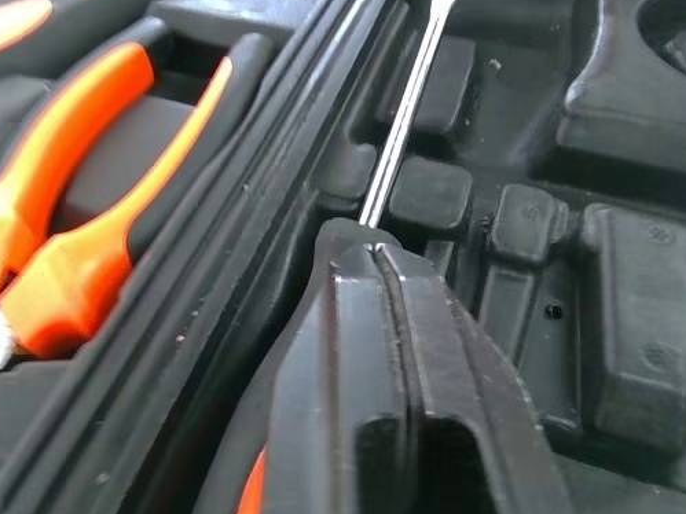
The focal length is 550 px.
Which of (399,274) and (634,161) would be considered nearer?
(399,274)

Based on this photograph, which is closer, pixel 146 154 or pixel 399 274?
pixel 399 274

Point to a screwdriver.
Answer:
(406, 95)

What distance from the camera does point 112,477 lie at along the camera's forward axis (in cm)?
8.0

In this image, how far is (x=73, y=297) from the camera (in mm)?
100

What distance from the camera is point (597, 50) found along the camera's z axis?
0.495 ft

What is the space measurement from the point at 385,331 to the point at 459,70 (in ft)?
0.38

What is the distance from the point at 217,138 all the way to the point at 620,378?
3.76 inches

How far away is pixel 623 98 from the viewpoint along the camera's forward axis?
13.9cm

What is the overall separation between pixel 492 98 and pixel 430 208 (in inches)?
2.45

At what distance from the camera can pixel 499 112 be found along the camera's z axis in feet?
0.52

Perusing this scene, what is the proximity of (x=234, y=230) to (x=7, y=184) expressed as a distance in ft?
0.17

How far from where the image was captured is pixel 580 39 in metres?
0.17

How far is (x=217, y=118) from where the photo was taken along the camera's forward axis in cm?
12.7

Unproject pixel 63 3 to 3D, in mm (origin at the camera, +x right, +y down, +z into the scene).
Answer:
(-84, -76, 156)

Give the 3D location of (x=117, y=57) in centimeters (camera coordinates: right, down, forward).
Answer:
(-6.2, -5.5, 14.4)

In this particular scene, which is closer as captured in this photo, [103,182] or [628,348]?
[628,348]

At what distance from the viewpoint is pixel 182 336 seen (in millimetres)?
94
